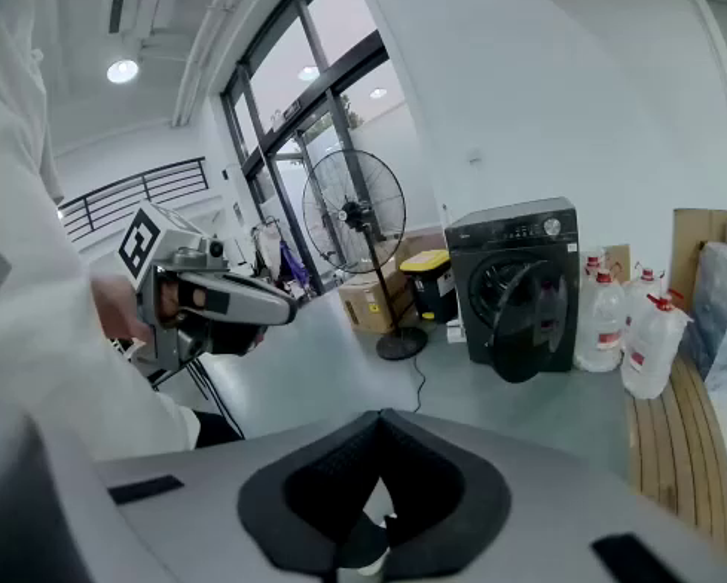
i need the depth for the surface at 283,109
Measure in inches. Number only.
99.9
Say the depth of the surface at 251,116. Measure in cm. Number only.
306.2
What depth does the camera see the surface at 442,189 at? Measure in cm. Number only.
163.6
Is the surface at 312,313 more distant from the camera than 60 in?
yes
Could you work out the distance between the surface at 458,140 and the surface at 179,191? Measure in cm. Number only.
545.8
